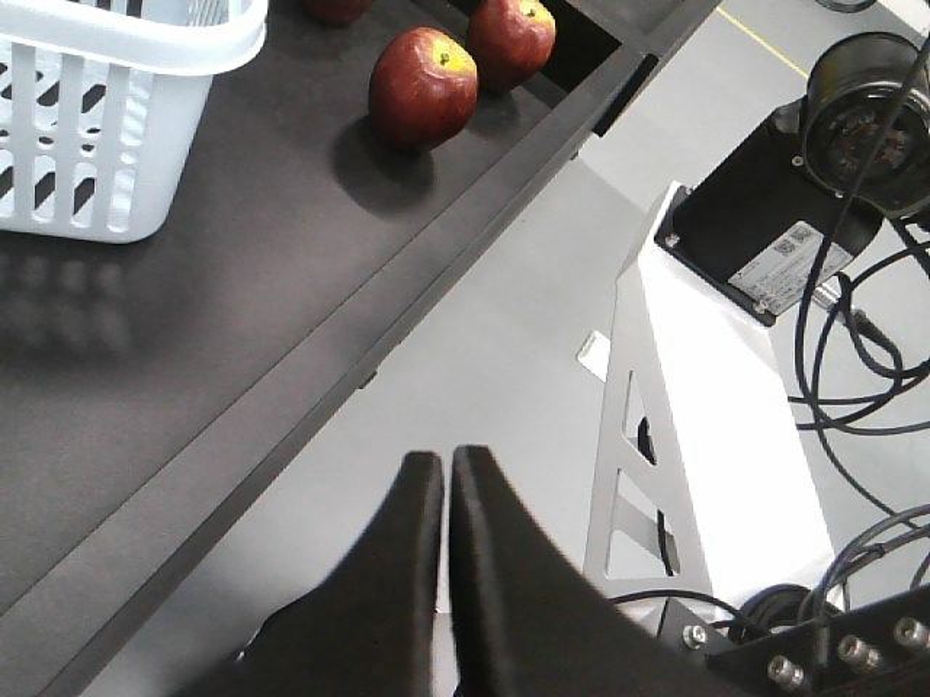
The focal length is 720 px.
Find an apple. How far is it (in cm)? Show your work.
Location: (425, 76)
Edge pixels: (369, 88), (477, 88)
Apparent span = 477 - 369 = 108 px
Actual span ≈ 7.9 cm
Distance from the camera = focal length * actual span / apparent span = 720 * 7.9 / 108 = 52.7 cm
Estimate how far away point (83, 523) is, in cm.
29.8
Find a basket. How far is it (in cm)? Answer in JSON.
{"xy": [105, 79], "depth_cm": 28.1}
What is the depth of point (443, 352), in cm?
146.0
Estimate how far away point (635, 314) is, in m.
0.445
